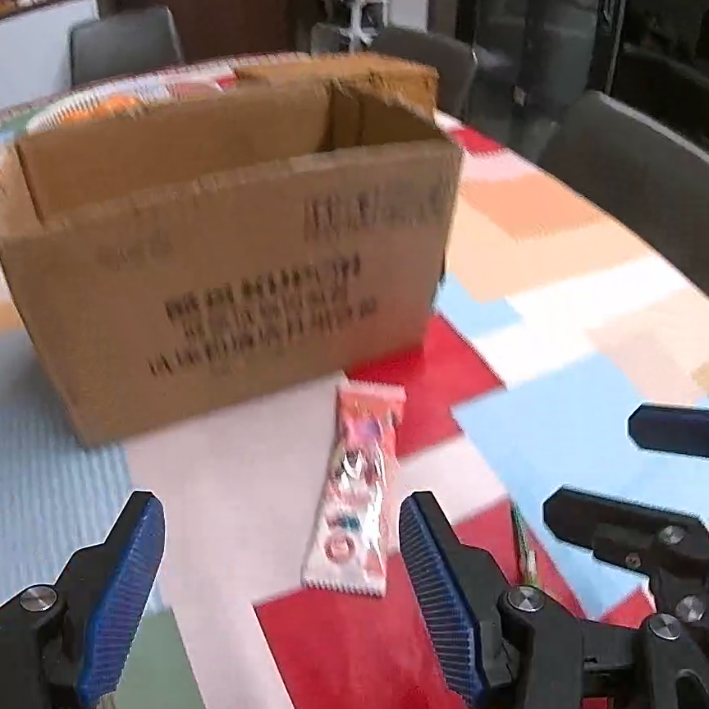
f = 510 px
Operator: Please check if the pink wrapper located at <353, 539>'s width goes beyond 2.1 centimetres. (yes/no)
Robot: yes
